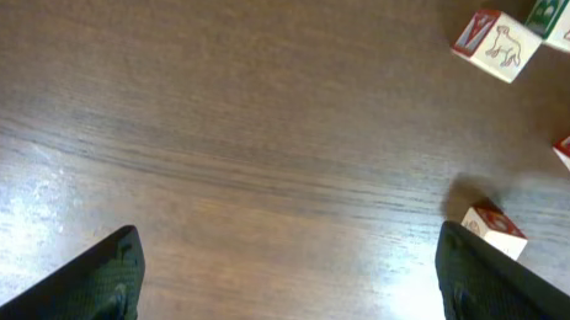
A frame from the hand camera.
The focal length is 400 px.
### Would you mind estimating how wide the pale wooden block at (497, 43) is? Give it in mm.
39 mm

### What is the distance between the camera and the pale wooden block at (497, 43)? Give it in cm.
22.1 cm

